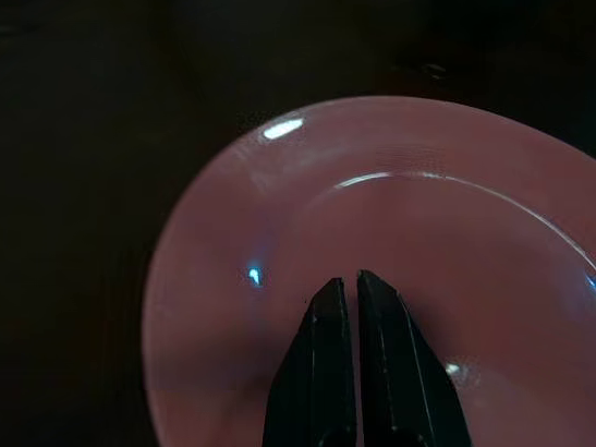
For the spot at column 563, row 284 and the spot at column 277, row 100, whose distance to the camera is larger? spot at column 277, row 100
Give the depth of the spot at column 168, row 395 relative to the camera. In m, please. 0.107
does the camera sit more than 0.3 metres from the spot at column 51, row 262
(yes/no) no
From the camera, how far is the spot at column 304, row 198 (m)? 0.168
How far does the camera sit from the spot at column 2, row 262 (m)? 0.154
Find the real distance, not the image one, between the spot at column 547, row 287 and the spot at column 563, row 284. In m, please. 0.007
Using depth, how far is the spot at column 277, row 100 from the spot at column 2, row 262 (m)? 0.134
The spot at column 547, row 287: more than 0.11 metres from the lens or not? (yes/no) yes
